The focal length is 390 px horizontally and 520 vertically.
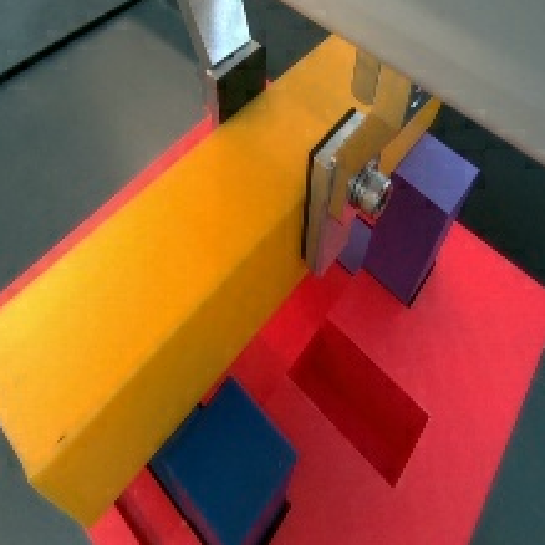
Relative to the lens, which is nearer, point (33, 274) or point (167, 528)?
point (167, 528)

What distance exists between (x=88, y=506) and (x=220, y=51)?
10.9 cm

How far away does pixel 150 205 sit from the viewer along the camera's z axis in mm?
114

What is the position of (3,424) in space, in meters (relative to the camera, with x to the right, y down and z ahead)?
(-0.059, 0.025, 0.082)

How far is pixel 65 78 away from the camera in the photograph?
1.214 ft

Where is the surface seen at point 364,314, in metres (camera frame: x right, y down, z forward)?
(0.049, 0.017, 0.210)

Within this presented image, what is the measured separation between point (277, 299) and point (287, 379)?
62mm

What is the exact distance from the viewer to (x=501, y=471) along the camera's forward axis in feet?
0.766

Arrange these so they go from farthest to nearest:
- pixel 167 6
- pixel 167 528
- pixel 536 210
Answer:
pixel 167 6, pixel 536 210, pixel 167 528

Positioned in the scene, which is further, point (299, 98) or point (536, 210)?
point (536, 210)

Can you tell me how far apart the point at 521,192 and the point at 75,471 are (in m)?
0.295

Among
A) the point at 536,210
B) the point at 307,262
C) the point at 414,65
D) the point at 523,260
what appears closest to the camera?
the point at 414,65

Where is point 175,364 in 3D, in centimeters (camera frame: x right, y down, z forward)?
(-2.6, 1.8, 10.1)

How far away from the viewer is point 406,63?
62 millimetres

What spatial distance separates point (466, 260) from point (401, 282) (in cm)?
5.2

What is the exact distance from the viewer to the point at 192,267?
103 millimetres

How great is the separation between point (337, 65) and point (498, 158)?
180 mm

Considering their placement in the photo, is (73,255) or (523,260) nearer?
(73,255)

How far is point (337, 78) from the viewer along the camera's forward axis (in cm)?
14.6

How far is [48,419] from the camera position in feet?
0.271

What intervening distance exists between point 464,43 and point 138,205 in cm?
8.9

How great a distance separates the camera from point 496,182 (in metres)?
0.281

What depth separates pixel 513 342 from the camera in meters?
0.208
